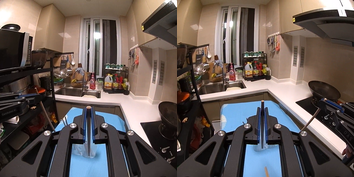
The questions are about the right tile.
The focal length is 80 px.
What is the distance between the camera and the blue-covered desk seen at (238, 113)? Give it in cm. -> 64.7 centimetres
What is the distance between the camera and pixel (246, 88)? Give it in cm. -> 105.6 centimetres
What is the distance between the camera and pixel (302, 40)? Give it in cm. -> 93.8 centimetres
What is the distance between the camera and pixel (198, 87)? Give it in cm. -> 96.3 centimetres
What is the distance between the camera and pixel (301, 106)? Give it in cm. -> 67.0 centimetres
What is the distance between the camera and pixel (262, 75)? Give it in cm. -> 139.1 centimetres
